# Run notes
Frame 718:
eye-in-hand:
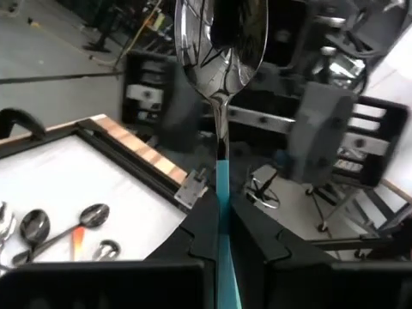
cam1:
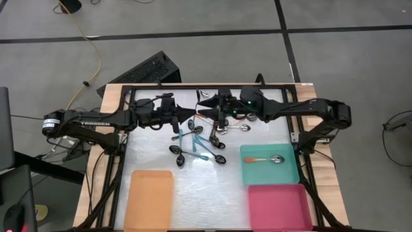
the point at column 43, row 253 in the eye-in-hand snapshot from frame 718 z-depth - 1.2ft
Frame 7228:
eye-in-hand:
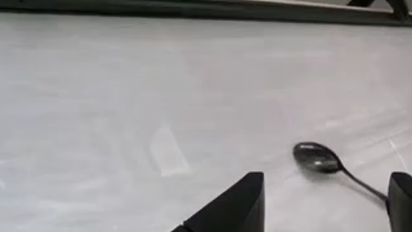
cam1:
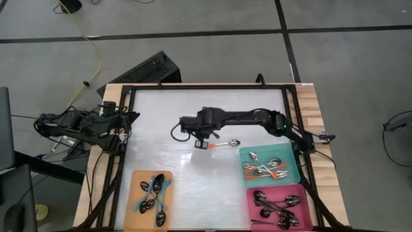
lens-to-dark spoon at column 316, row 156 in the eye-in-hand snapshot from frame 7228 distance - 1.4ft
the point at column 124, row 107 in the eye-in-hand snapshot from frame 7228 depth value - 1.2ft
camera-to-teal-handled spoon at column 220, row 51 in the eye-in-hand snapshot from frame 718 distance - 0.4ft
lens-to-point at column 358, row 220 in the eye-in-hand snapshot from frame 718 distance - 12.1ft
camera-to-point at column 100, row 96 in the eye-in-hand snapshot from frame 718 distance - 9.8ft
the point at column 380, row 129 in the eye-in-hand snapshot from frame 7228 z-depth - 1.7ft
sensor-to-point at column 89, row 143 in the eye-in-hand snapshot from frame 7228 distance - 1.1ft
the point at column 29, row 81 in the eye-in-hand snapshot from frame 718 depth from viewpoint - 7.9ft
